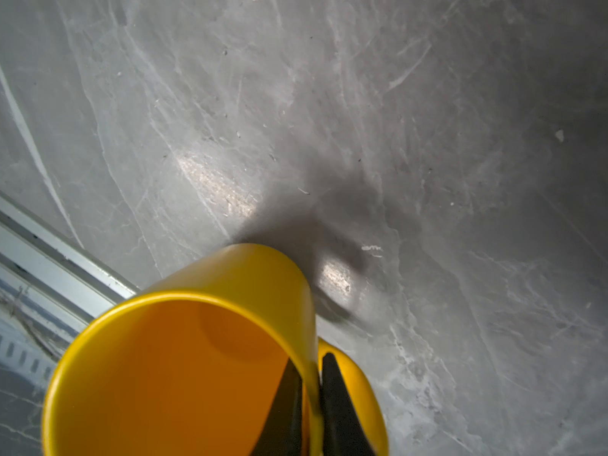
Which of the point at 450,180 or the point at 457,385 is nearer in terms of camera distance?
the point at 450,180

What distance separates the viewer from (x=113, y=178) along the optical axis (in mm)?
168

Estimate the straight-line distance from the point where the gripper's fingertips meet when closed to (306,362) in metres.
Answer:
0.022

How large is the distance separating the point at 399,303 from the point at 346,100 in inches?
4.83

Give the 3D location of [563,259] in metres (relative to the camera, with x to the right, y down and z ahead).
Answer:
(0.154, 0.018, 0.147)

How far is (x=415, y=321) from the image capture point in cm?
17.0

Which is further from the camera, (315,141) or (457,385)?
(457,385)

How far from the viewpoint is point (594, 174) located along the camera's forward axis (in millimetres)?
133

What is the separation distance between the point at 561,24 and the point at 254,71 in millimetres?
154

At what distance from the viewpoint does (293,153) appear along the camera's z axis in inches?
5.89

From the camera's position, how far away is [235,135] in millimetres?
151

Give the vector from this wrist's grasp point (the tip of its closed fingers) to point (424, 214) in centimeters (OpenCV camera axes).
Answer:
(7.0, -5.5, 5.4)

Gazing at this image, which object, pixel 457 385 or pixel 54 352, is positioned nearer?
pixel 457 385

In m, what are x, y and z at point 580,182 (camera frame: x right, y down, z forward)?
(0.152, -0.023, 0.135)

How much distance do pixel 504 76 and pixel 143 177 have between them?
21.3 centimetres

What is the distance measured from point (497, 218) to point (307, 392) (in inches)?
5.55

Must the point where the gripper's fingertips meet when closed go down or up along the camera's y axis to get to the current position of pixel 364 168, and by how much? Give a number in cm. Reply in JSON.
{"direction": "up", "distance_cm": 8.0}

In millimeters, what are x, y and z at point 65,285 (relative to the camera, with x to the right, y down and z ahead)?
(-176, 40, 195)

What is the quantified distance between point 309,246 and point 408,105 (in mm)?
95

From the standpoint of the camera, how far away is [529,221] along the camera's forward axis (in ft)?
0.472

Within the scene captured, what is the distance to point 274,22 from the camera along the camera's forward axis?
0.433ft

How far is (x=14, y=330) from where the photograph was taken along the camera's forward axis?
0.208m

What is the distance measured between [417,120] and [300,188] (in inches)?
2.90

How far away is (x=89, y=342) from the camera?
81 mm

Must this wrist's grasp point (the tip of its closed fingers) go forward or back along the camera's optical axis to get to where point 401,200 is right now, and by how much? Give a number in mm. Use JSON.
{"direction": "forward", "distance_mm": 54}

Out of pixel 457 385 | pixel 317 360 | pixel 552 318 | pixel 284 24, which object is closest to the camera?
pixel 317 360

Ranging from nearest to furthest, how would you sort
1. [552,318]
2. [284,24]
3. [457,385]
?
1. [284,24]
2. [552,318]
3. [457,385]
